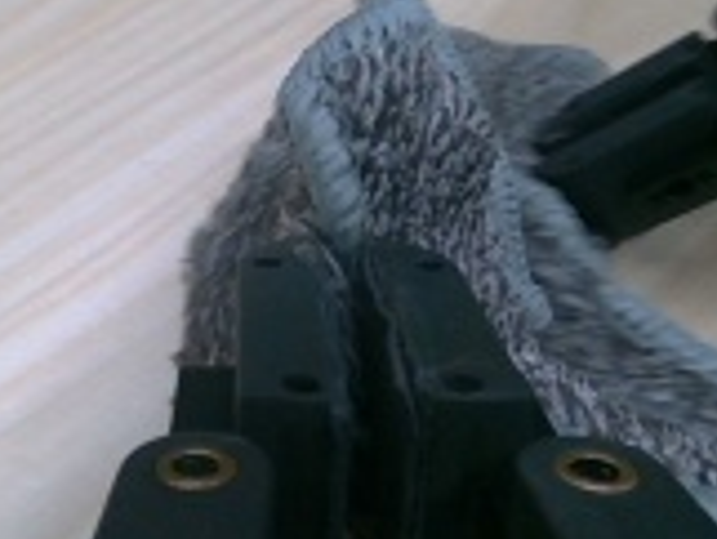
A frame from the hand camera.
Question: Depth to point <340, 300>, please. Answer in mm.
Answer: Around 124 mm.

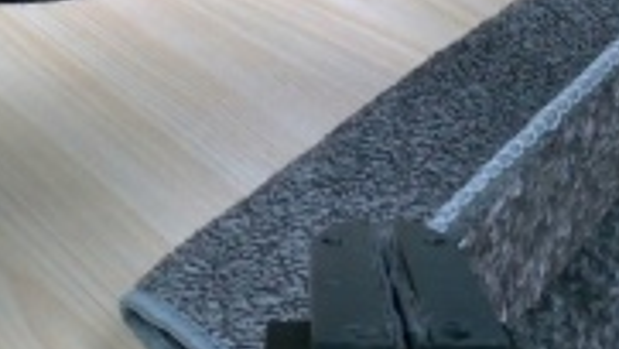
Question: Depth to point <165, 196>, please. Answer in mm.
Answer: Around 233 mm.

